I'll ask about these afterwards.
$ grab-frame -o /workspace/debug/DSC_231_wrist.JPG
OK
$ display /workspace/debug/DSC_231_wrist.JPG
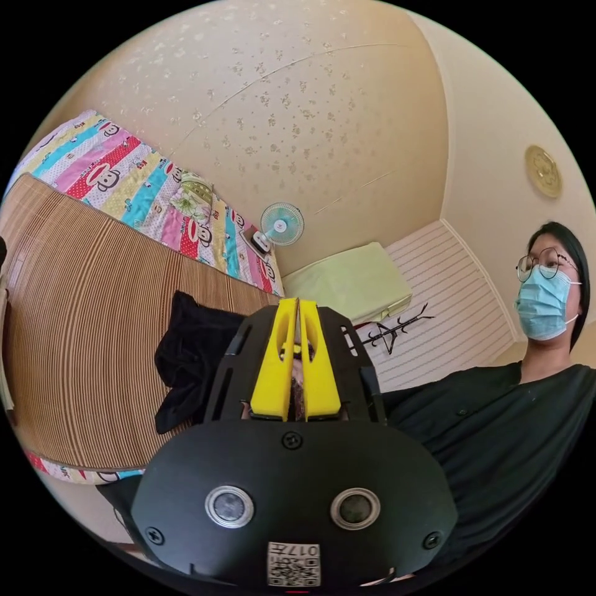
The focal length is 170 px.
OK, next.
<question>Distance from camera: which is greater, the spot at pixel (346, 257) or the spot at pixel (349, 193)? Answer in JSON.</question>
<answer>{"answer": "spot at pixel (346, 257)"}</answer>
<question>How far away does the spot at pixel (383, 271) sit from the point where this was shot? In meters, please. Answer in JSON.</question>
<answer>{"answer_m": 2.03}</answer>
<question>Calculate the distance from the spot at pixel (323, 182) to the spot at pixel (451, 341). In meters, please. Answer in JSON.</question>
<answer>{"answer_m": 2.31}</answer>
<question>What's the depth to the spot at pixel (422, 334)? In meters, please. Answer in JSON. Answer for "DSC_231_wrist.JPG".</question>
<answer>{"answer_m": 1.88}</answer>
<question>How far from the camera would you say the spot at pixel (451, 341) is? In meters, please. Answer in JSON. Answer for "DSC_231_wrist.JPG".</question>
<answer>{"answer_m": 1.70}</answer>
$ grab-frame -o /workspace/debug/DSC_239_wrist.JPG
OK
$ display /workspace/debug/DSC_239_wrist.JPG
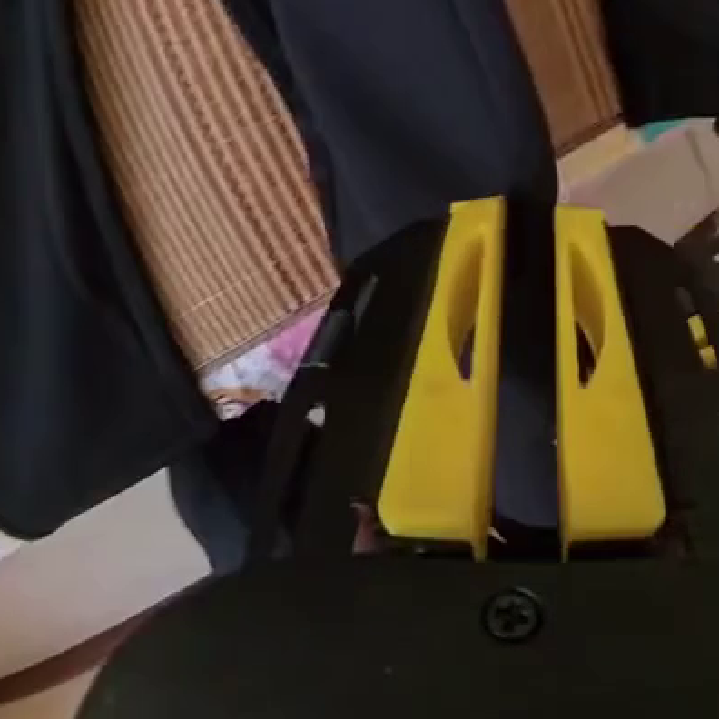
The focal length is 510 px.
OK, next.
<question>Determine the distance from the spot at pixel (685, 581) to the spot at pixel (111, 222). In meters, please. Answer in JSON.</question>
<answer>{"answer_m": 0.36}</answer>
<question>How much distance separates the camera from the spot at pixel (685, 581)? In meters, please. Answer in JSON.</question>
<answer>{"answer_m": 0.05}</answer>
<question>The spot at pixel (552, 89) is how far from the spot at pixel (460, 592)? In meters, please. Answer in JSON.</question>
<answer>{"answer_m": 0.45}</answer>
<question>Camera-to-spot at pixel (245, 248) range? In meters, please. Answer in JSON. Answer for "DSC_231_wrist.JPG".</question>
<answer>{"answer_m": 1.17}</answer>
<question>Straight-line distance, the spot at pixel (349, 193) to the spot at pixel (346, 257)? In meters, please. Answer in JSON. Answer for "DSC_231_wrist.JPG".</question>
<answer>{"answer_m": 0.86}</answer>
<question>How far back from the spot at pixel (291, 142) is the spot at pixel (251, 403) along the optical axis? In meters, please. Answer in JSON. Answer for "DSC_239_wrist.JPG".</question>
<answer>{"answer_m": 0.10}</answer>
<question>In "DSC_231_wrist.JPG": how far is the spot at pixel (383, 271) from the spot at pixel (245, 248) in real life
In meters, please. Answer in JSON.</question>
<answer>{"answer_m": 1.66}</answer>
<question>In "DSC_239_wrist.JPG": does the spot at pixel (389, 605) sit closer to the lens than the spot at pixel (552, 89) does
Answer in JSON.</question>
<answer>{"answer": true}</answer>
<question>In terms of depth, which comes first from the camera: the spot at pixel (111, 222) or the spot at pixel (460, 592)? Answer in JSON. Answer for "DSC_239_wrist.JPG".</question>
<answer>{"answer": "spot at pixel (460, 592)"}</answer>
